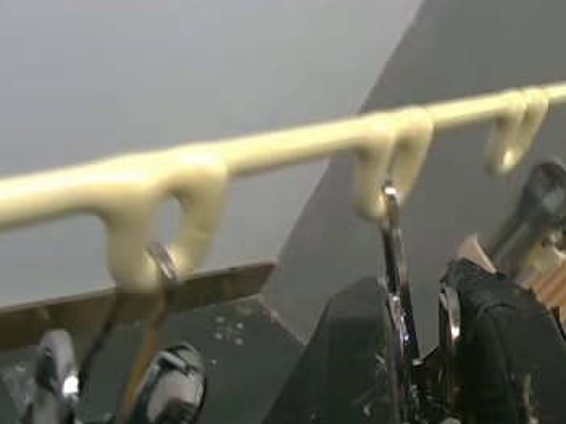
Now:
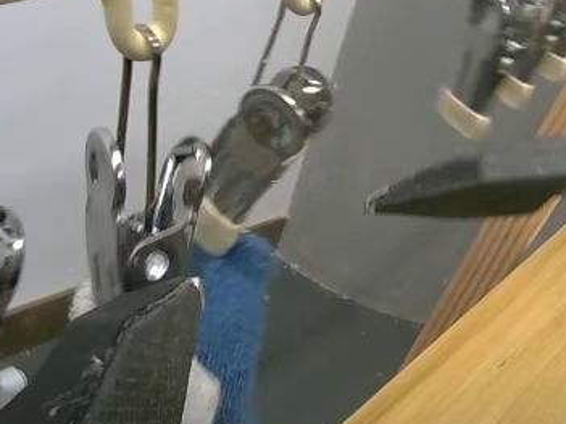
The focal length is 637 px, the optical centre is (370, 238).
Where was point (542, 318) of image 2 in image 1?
out of view
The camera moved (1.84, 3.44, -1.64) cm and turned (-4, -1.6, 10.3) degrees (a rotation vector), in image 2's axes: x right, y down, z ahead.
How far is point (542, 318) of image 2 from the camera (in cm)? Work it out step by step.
Same point in image 1: out of view, so can't triangulate
Depth ≈ 47.2 cm
